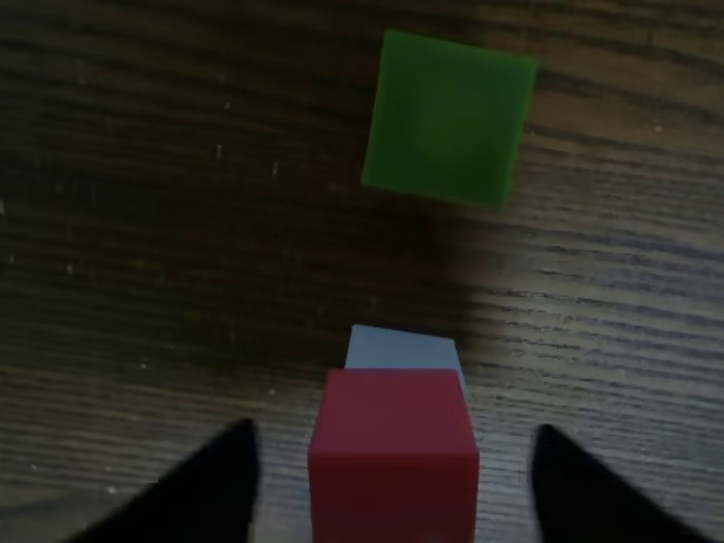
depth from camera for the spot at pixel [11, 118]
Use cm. Approximately 11.3 centimetres.
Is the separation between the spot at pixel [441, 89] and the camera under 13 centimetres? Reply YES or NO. YES.
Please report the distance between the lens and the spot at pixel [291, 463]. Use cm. Approximately 13.5 centimetres.
